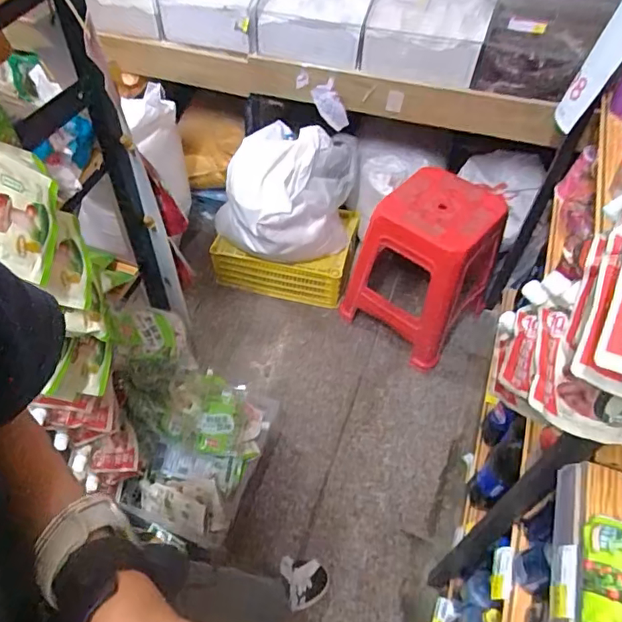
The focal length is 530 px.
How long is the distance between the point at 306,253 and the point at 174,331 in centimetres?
69.2

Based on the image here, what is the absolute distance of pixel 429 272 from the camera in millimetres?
1388

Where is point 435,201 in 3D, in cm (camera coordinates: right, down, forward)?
(30.2, -26.8, 134.7)

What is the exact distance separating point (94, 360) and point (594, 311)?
0.59 m

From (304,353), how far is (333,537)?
1.677ft

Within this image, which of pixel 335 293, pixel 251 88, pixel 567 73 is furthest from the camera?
pixel 335 293

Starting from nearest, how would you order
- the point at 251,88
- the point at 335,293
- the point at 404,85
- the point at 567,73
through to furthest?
1. the point at 567,73
2. the point at 404,85
3. the point at 251,88
4. the point at 335,293

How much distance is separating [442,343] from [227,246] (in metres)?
0.69

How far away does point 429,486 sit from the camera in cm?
137.9

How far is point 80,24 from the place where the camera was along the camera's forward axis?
0.64 metres

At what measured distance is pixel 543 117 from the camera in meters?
1.28

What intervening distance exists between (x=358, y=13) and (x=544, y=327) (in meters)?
1.02

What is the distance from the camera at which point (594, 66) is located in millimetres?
1083

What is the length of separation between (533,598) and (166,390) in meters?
0.68

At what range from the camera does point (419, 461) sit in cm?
139.8

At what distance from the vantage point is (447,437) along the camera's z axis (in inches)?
56.03

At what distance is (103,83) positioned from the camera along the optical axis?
70.7cm

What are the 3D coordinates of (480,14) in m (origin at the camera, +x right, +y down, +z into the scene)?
(0.359, -0.637, 1.188)

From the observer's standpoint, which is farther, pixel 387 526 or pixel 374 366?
pixel 374 366

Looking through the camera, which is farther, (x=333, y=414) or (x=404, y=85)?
(x=333, y=414)

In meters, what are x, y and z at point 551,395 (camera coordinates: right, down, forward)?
(0.255, 0.091, 0.602)

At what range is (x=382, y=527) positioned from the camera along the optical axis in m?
1.32

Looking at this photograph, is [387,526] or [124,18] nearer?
[387,526]
